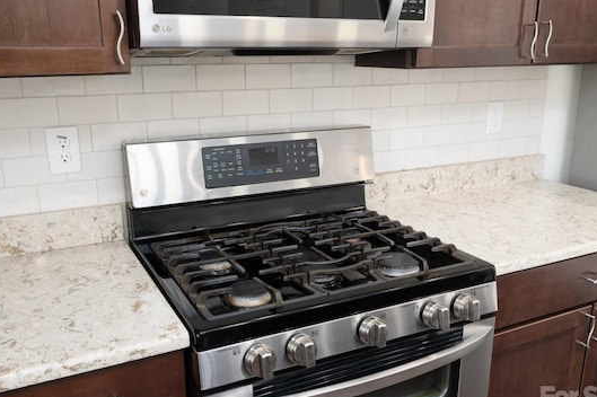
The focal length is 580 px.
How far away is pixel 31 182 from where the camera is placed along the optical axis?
152 cm

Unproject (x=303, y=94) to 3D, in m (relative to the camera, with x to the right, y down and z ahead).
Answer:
(0.01, -0.33, 1.83)

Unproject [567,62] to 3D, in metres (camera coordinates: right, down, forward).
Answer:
(0.87, -0.44, 1.90)

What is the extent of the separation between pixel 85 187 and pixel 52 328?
551 millimetres

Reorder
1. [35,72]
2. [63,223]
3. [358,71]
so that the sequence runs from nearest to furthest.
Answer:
[35,72]
[63,223]
[358,71]

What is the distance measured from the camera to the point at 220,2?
128 cm

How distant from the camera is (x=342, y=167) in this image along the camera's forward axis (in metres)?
1.83

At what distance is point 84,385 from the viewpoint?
1.06 m

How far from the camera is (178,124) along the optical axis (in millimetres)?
1660

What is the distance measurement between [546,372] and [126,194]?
4.38 feet

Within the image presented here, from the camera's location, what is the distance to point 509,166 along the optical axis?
229cm

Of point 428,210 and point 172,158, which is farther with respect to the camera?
point 428,210

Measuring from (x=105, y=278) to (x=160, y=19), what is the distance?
610 millimetres

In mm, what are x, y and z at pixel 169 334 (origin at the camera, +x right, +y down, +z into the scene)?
(-247, 261, 1106)

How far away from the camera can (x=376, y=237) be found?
5.27ft

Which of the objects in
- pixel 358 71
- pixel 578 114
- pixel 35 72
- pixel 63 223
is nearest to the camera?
pixel 35 72

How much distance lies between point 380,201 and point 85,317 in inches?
44.8

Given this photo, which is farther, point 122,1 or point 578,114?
point 578,114

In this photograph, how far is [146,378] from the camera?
111cm

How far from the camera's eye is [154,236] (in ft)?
5.16

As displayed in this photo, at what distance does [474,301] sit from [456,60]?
718mm

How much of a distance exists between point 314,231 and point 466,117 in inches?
34.3
